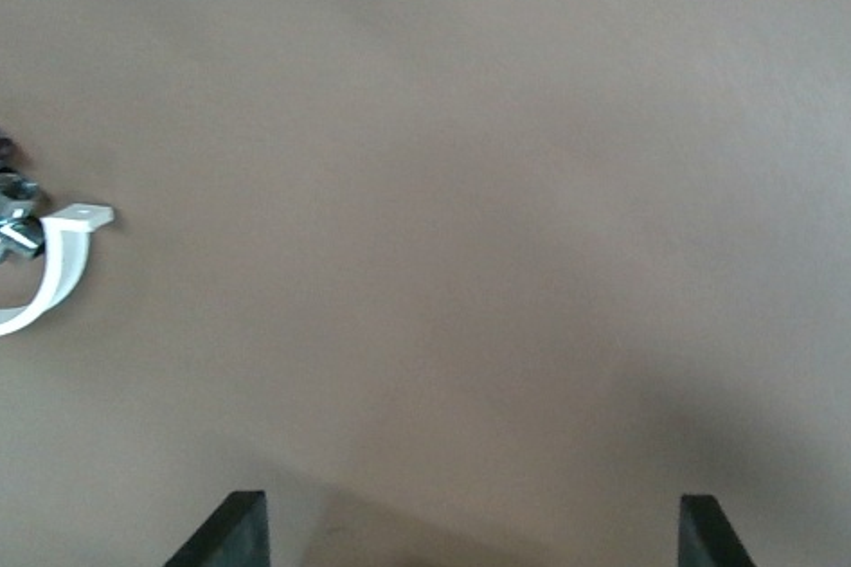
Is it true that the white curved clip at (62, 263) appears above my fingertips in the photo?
yes
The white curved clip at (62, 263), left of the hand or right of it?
left
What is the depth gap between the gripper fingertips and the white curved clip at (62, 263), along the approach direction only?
approximately 24.0 centimetres
